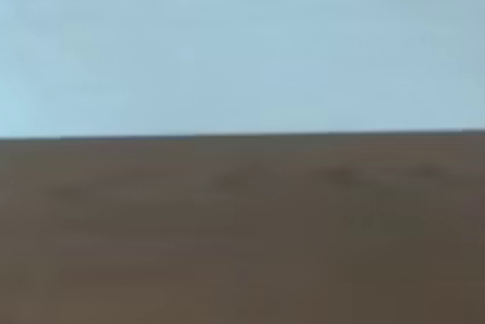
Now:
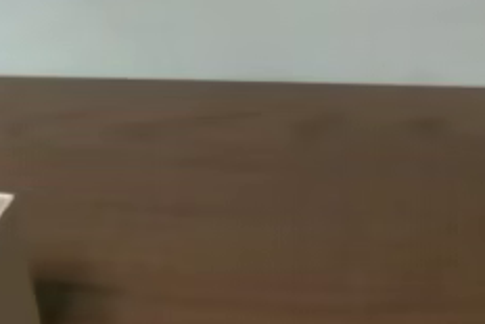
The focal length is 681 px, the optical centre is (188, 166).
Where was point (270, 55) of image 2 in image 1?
[189, 110]
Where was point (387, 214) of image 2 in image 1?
[304, 267]
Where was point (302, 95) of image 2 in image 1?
[221, 148]
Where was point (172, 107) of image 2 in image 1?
[96, 168]
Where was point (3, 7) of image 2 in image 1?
out of view
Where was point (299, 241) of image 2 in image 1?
[222, 301]
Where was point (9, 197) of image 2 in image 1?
out of view
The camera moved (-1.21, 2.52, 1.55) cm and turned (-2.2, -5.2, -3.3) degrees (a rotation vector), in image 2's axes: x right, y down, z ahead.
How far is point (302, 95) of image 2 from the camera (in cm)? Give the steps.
Match in image 1: (221, 148)
Lens distortion: small
Corrected for the turn = (221, 148) rotated by (2.2, 5.2, 3.3) degrees = (285, 125)
Disparity in y = 125 − 95 = 30 px
Pixels from centre = 125 − 166 = -41 px
Depth = (focal length × move down − pixels from centre × move ahead) / disparity = (681 × 2.52 − (-41) × 1.55) / 30 = (1716.12 − (-63.55)) / 30 = 1779.67 / 30 = 59.3 cm
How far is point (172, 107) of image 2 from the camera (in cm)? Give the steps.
Match in image 1: (96, 168)
Lens distortion: small
Corrected for the turn = (96, 168) rotated by (2.2, 5.2, 3.3) degrees = (159, 138)
Disparity in y = 138 − 107 = 31 px
Pixels from centre = 138 − 166 = -28 px
Depth = (focal length × move down − pixels from centre × move ahead) / disparity = (681 × 2.52 − (-28) × 1.55) / 31 = (1716.12 − (-43.4)) / 31 = 1759.52 / 31 = 56.8 cm
